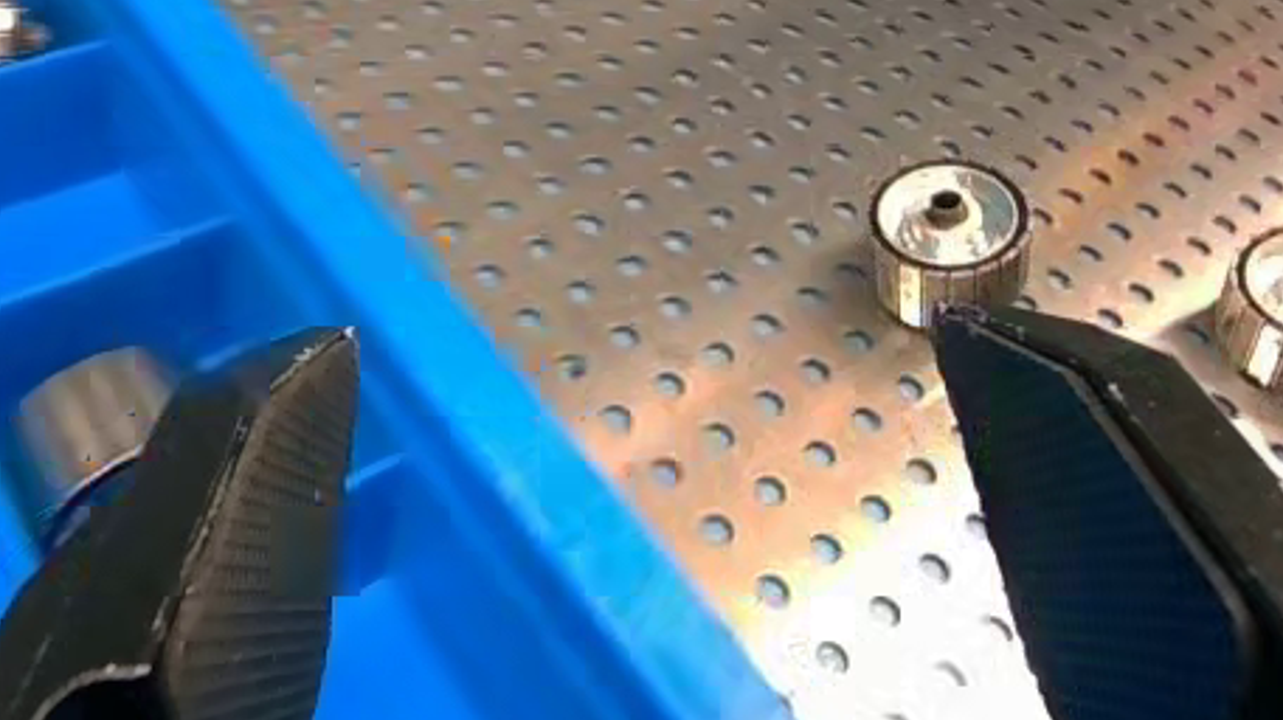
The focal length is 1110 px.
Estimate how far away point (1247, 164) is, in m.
0.316
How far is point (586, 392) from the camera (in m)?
0.230
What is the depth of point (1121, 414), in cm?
7.6
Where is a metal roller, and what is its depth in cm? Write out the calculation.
Position in the image: (949, 220)
Edges: (872, 248), (1029, 234)
Apparent size = sqrt((1029 - 872)^2 + (248 - 234)^2) = 158 px
True size ≈ 3.6 cm
Depth = focal length * true size / apparent size = 1110 * 3.6 / 158 = 25.3 cm
